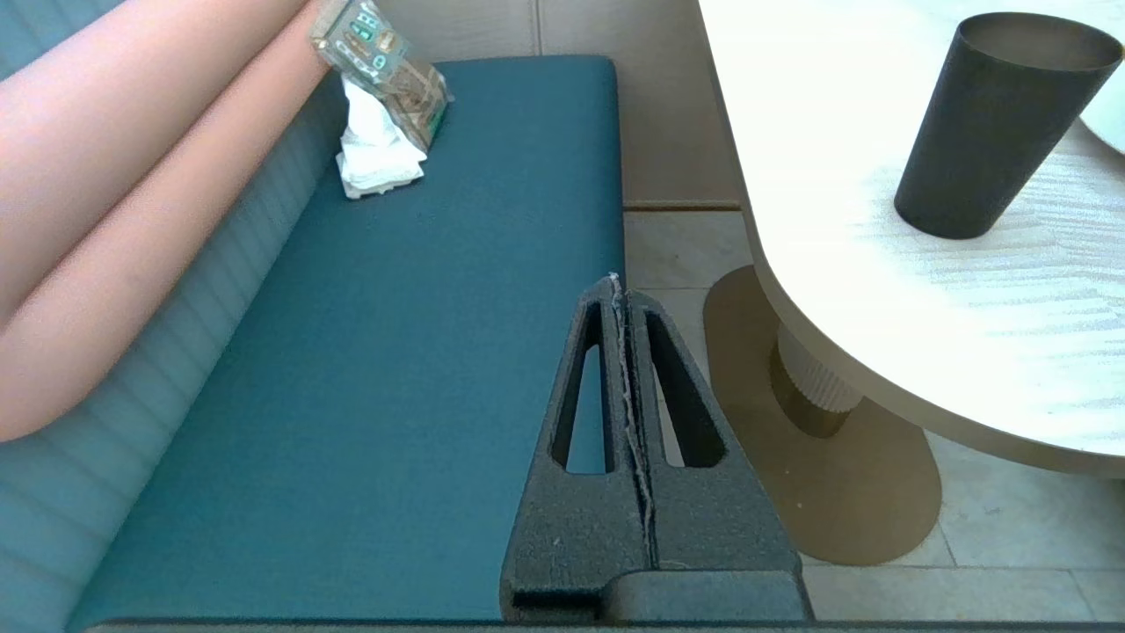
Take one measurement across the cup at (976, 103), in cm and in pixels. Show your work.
Physical size: about 7.8 cm
Edges: (939, 74), (1045, 157)
Size in the image = sqrt((1045 - 939)^2 + (157 - 74)^2) = 135 px
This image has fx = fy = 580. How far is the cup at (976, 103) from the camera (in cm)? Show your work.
Depth = focal length * physical size / size in the image = 580 * 7.8 / 135 = 33.5 cm
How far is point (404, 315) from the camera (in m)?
0.763
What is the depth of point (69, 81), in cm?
52.2
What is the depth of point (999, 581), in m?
0.919
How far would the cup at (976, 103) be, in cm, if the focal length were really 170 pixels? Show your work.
Depth = focal length * physical size / size in the image = 170 * 7.8 / 135 = 9.8 cm
